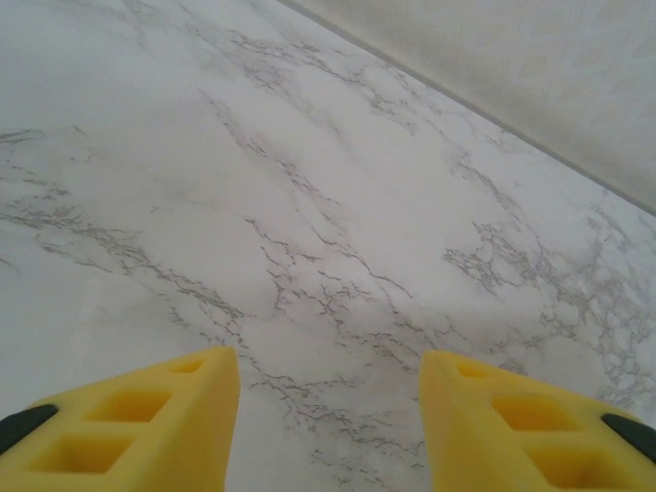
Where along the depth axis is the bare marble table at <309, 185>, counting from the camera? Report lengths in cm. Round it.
That's 26cm.
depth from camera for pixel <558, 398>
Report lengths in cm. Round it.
Its depth is about 7cm.
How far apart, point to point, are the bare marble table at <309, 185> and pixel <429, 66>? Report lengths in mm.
The distance is about 211mm.
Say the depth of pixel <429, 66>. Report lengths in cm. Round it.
Roughly 38cm from the viewpoint.
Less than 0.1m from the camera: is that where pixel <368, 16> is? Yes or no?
no
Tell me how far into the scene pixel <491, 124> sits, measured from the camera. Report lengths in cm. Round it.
I'd say 41cm.
